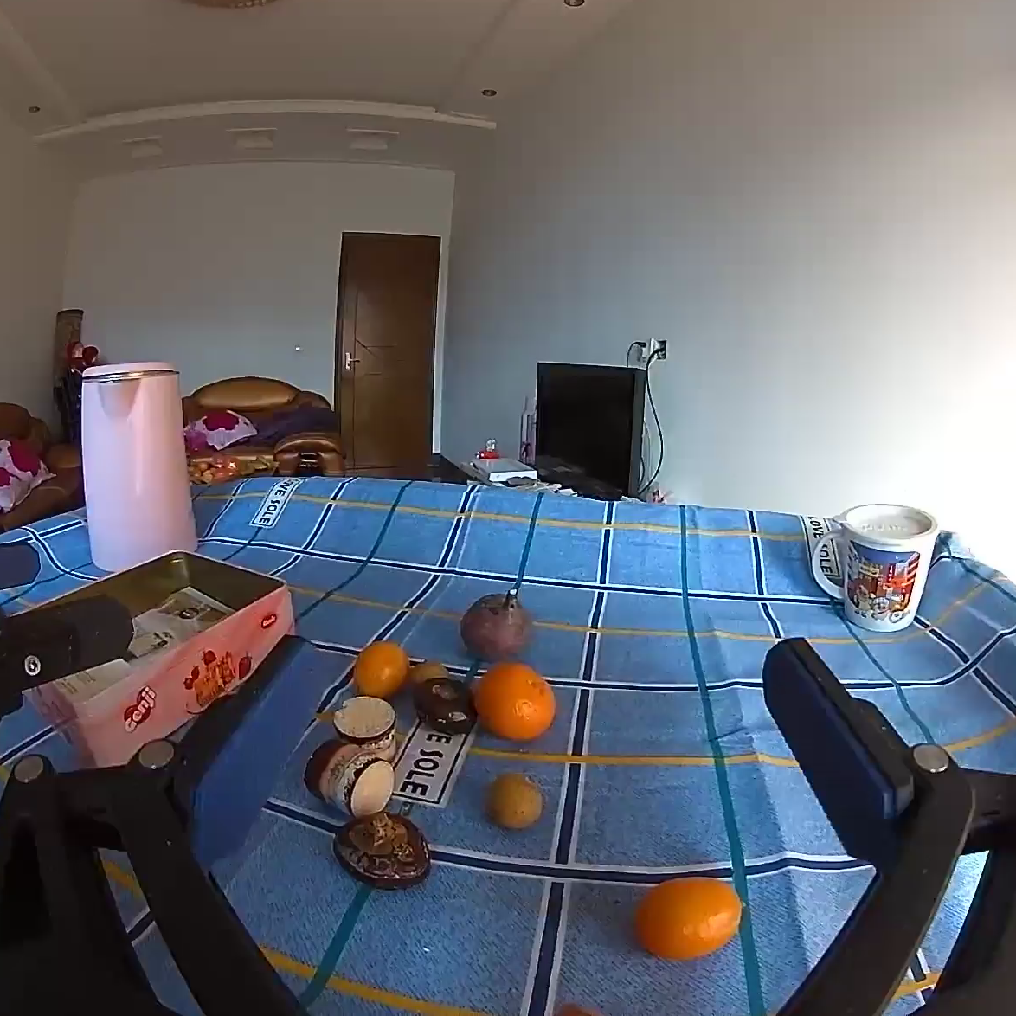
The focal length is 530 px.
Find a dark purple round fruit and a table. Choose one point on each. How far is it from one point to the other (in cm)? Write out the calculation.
Dark purple round fruit: at (498, 627), depth ≈ 35.1 cm
Table: at (969, 705), depth ≈ 26.5 cm
Offset across the image ≈ 34.3 cm
Depth offset = 35.1 - 26.5 = 8.6 cm
Total distance = sqrt(offset across the image^2 + depth offset^2) = sqrt(34.3^2 + 8.6^2) = 35.4 cm
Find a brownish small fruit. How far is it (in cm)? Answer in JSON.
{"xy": [515, 800], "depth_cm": 20.9}
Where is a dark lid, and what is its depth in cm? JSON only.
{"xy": [382, 850], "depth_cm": 17.1}
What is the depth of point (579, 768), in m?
0.256
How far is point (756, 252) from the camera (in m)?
1.388
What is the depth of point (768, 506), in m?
1.452
